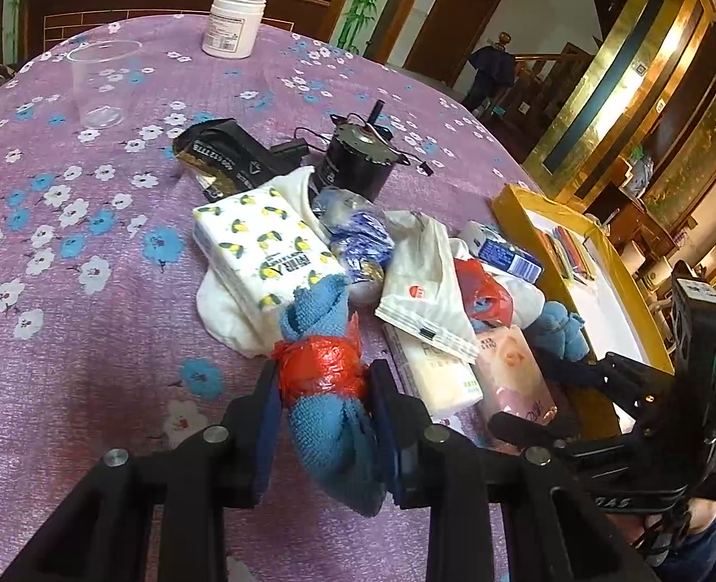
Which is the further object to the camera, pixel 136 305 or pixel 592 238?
pixel 592 238

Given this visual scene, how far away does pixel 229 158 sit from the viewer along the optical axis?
20.8 centimetres

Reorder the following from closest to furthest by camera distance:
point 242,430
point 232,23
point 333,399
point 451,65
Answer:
point 242,430 < point 333,399 < point 232,23 < point 451,65

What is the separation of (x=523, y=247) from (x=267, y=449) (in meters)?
0.337

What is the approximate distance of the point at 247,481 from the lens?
0.215 feet

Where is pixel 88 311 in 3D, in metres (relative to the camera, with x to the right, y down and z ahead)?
(-0.145, 0.012, 0.139)

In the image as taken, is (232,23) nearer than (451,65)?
Yes

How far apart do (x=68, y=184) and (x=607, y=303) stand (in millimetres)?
620

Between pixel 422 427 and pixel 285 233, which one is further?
pixel 285 233

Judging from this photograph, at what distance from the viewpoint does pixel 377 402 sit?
0.099 metres

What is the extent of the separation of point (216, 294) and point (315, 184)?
0.154 m

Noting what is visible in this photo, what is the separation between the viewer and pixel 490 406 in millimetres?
193

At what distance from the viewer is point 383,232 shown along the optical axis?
213mm

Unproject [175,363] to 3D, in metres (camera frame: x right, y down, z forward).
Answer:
(-0.090, 0.037, 0.147)

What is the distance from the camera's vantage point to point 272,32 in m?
0.512

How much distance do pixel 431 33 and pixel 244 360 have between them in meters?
5.233

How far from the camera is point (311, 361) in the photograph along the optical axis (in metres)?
0.107

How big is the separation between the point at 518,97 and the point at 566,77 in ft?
2.152

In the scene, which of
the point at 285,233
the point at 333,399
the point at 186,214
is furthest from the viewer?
the point at 186,214

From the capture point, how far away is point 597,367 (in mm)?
204

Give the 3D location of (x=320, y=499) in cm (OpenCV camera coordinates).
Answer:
(-1.6, 9.8, 13.7)

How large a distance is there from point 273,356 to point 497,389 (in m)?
0.149

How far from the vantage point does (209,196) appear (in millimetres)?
217
